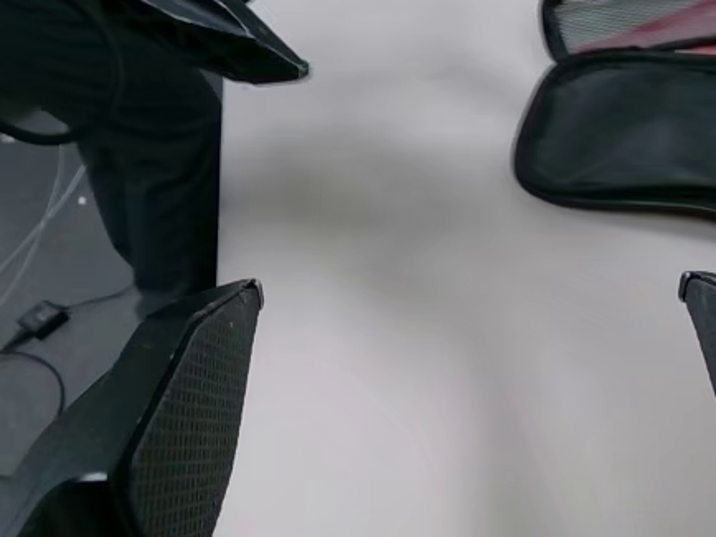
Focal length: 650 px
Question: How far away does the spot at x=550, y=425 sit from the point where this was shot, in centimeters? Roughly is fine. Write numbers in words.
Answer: Twenty centimetres

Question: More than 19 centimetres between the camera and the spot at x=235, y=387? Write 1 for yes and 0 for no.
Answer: 0

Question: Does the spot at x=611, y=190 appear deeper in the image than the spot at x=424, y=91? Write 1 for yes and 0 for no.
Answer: 0

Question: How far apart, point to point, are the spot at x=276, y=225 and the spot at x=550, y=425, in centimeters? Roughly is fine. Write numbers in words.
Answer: Fifteen centimetres

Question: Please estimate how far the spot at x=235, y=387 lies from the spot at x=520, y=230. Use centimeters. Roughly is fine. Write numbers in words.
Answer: Twenty centimetres

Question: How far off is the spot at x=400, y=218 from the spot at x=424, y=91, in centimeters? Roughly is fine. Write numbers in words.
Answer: Eleven centimetres

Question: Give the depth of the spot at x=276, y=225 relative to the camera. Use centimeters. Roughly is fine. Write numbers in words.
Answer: Thirty centimetres

